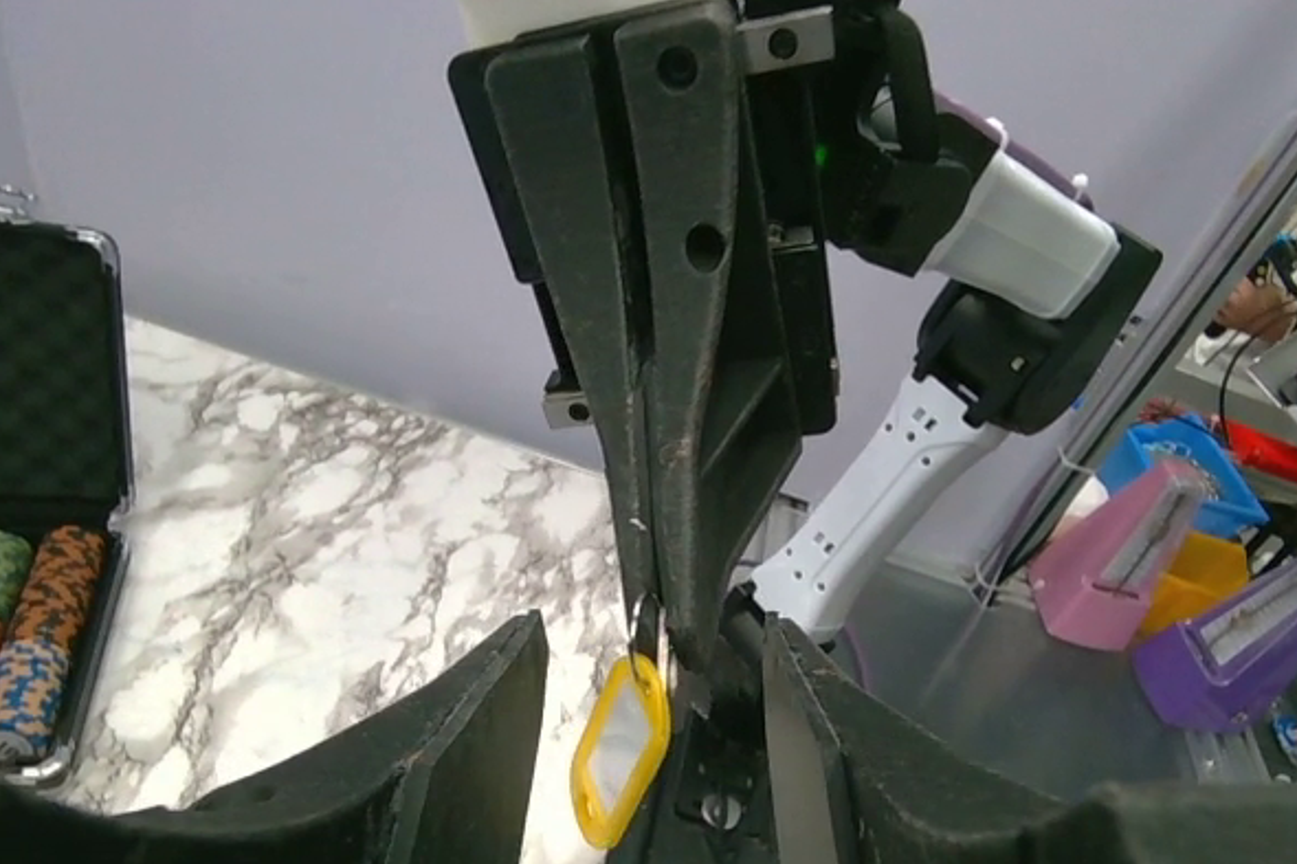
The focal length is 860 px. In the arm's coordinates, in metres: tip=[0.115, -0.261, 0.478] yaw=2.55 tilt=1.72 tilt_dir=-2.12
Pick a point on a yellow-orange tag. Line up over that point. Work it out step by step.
Yellow-orange tag: pixel (623, 746)
Spot straight below the gripper: (629, 705)
Offset right in the picture: about 0.001 m
Offset up in the picture: about -0.003 m
Picture right, in the arm's axes = (cos(yaw), sin(yaw)) = (cos(2.55), sin(2.55)) = (-0.830, 0.558)
Picture up, in the arm's axes = (-sin(yaw), cos(yaw)) = (-0.558, -0.830)
Move = offset right * picture right + offset up * picture up = 0.001 * (-0.830, 0.558) + (-0.003) * (-0.558, -0.830) = (0.001, 0.003) m
Target = tip + move = (0.115, -0.261) + (0.001, 0.003) = (0.116, -0.258) m
Distance to move = sqrt(0.001^2 + 0.003^2) = 0.003 m
Lined up to begin with (within 0.02 m)? 0.003 < 0.02, so yes
